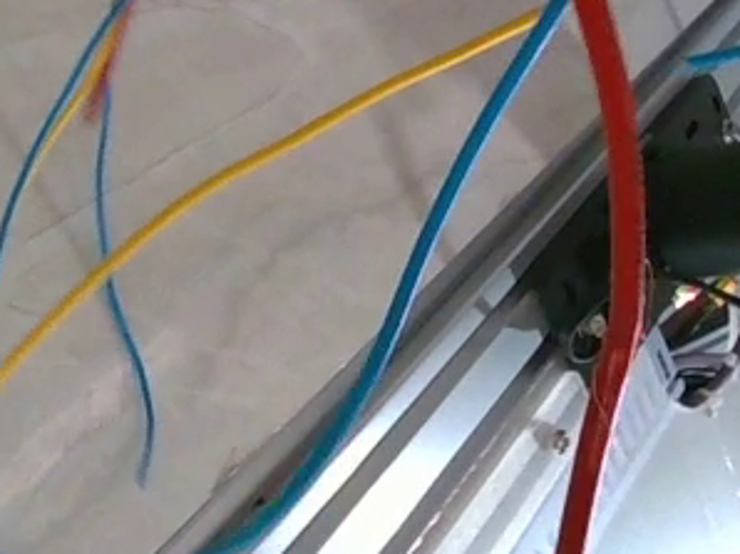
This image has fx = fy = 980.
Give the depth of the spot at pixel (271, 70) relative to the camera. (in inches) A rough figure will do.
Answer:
around 13 in
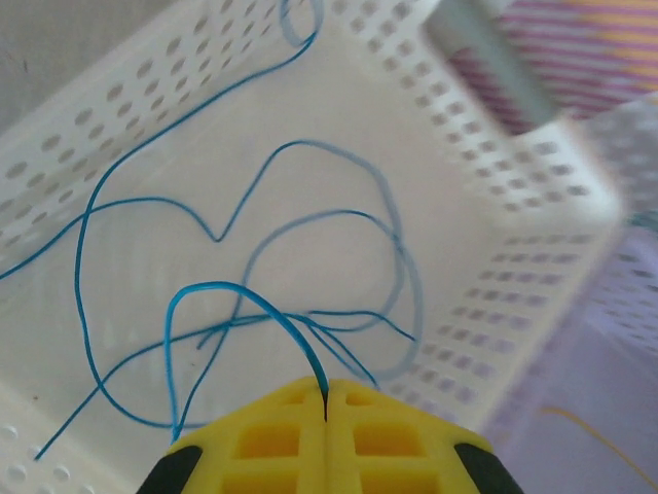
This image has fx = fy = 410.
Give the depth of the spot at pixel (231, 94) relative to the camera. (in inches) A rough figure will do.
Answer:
around 9 in
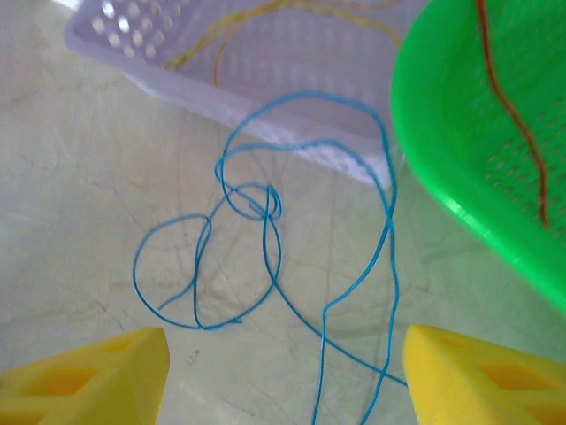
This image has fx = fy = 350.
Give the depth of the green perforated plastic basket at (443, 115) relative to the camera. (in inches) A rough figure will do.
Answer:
around 5 in
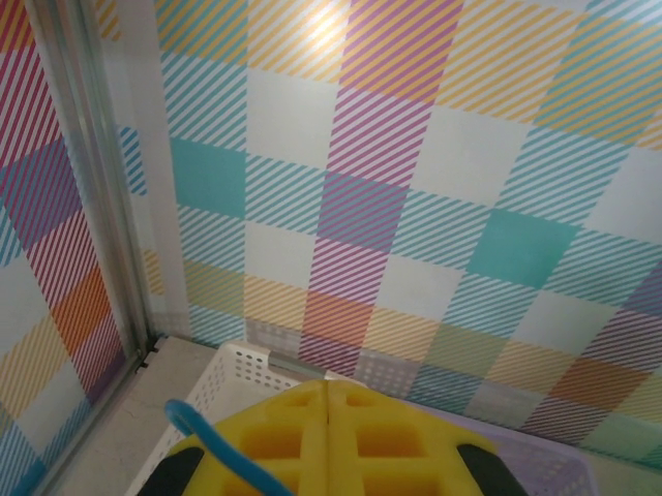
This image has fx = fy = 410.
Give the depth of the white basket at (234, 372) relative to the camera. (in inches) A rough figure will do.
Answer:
around 23 in
